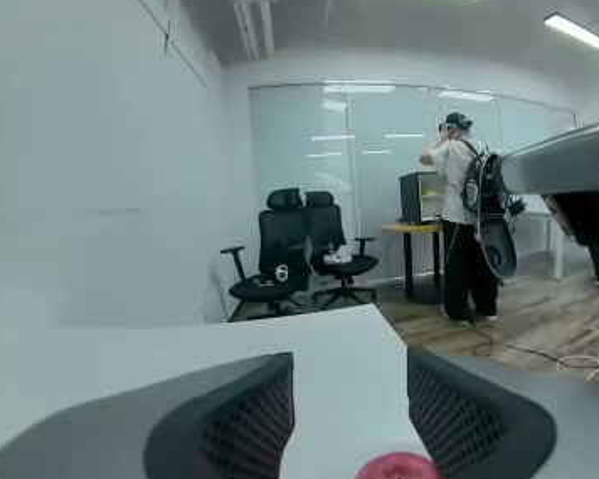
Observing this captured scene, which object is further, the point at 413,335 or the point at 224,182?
the point at 224,182

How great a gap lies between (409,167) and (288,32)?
2091 mm

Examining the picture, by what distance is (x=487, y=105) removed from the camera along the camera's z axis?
101.71 inches

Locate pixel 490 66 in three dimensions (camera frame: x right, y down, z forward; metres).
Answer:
(2.580, -2.484, 2.500)

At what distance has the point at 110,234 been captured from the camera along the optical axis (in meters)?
0.943

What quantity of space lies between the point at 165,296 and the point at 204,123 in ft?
5.486

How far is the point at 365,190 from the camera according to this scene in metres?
2.678

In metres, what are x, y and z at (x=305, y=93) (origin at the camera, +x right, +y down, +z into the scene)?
(0.023, -1.600, 2.556)

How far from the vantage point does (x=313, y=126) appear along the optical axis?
2.602 m

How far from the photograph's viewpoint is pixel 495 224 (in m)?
1.431

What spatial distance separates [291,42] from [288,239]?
223.8cm

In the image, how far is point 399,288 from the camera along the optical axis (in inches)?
106.68

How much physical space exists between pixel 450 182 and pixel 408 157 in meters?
1.169

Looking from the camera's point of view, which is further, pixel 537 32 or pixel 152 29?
pixel 537 32

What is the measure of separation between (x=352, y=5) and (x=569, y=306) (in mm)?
3751

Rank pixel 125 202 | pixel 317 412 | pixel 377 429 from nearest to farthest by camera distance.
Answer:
1. pixel 377 429
2. pixel 317 412
3. pixel 125 202

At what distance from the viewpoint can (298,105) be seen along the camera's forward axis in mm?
2571

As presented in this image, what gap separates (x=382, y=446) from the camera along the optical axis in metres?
0.251

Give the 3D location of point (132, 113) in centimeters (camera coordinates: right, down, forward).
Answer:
(-85.3, -61.3, 111.2)

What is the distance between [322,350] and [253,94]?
2767 mm

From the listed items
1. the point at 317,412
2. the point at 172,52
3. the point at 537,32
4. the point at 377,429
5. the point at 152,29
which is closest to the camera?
the point at 377,429

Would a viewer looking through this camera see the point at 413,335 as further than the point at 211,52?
No

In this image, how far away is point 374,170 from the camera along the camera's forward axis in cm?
265.9
